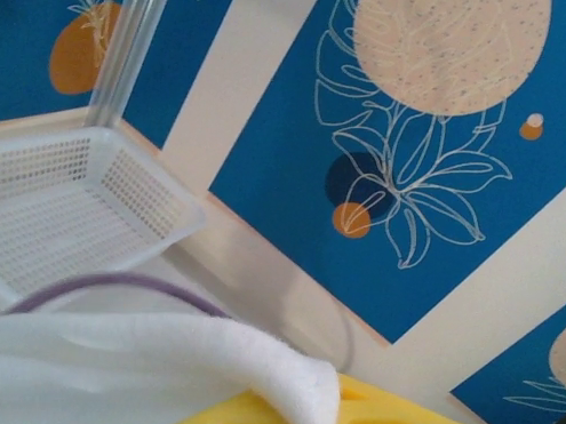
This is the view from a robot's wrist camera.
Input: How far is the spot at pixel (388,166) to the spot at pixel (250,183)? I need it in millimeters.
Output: Close to 233 millimeters.
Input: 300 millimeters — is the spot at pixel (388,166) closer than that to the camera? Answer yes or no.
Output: No
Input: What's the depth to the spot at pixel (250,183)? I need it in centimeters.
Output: It's about 75.9 centimeters away.
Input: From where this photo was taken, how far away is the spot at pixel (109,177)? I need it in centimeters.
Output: Estimated at 83.5 centimeters.
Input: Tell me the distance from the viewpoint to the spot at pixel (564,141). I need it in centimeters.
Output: Depth: 54.8 centimeters.
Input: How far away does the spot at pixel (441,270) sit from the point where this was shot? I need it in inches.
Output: About 26.3 inches from the camera.
